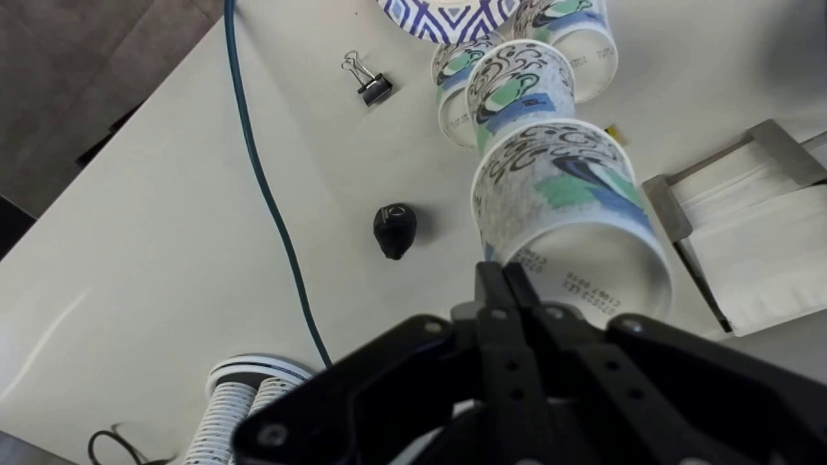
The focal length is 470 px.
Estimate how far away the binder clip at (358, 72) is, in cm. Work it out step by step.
Actual size ≈ 5.8 cm
Edges: (344, 57), (382, 98)
Size in the image = √((382 − 344)² + (98 − 57)²) = 56 px
Depth = focal length × actual size / size in the image = 470 × 5.8 / 56 = 48.7 cm
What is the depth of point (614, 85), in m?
0.49
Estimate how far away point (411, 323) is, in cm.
12.2
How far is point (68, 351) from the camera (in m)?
0.90
